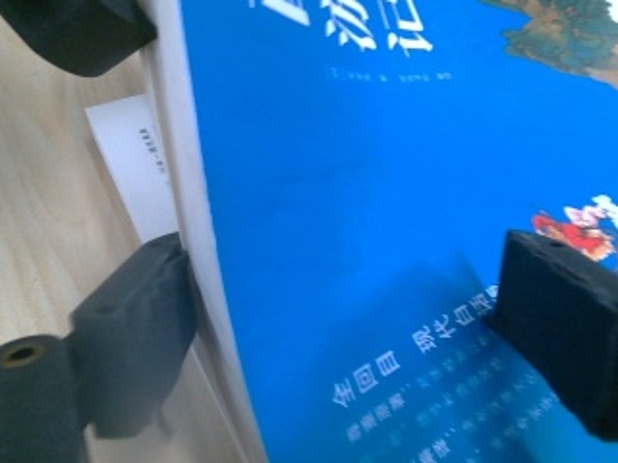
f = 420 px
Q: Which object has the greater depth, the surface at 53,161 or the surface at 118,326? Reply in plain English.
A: The surface at 53,161 is farther.
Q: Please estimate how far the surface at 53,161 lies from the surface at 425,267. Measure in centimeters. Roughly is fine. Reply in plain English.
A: My estimate is 13 cm.
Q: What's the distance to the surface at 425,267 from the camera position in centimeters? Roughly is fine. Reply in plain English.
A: Around 10 cm.
